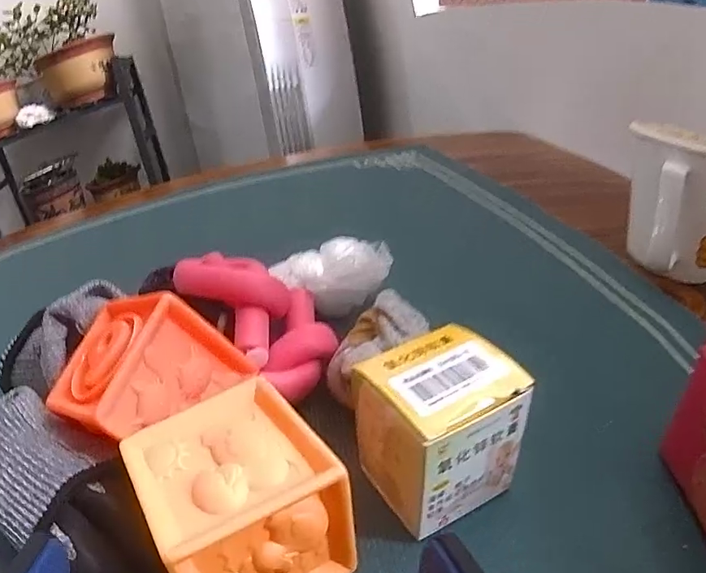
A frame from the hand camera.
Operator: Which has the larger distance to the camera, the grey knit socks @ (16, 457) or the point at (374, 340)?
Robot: The point at (374, 340) is deeper.
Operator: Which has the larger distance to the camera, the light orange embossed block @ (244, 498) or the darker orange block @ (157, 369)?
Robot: The darker orange block is deeper.
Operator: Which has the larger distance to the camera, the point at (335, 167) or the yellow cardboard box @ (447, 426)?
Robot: The point at (335, 167) is deeper.
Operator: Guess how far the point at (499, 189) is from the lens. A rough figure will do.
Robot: Its depth is about 19 inches.
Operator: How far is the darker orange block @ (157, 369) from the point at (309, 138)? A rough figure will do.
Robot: That's roughly 49 inches.
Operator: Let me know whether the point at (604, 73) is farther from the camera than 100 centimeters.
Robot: no
